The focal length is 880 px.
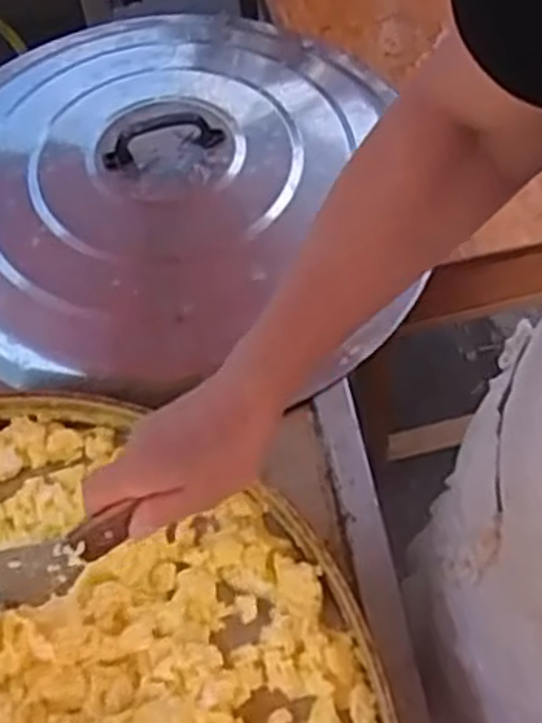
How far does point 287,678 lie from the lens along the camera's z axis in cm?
64.2

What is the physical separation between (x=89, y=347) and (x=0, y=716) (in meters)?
0.336

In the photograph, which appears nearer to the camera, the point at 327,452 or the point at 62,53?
the point at 327,452

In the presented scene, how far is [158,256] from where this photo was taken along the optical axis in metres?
0.863

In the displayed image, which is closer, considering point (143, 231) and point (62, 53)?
point (143, 231)

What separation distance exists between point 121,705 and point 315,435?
0.854ft

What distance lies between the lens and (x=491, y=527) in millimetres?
542

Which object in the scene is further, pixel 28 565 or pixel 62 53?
pixel 62 53

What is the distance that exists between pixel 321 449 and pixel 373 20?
57.7 centimetres

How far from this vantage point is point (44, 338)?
0.820m

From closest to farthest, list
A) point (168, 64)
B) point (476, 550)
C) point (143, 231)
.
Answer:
point (476, 550), point (143, 231), point (168, 64)

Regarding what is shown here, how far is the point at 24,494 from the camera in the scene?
70.6 centimetres

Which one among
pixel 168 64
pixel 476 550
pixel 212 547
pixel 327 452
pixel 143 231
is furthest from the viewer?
pixel 168 64

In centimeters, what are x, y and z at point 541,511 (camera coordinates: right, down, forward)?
(13.5, 7.2, 45.6)

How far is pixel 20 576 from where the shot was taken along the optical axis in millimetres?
598

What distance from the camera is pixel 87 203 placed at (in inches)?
33.49

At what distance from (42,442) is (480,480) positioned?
13.54 inches

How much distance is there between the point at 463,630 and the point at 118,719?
0.743 feet

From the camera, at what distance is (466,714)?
683 millimetres

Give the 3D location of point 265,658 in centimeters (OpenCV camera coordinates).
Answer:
(-0.2, 19.4, 64.8)

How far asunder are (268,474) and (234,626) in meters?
0.137

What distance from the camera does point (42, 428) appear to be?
727mm

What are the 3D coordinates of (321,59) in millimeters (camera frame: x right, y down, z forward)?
(60, -362, 1008)
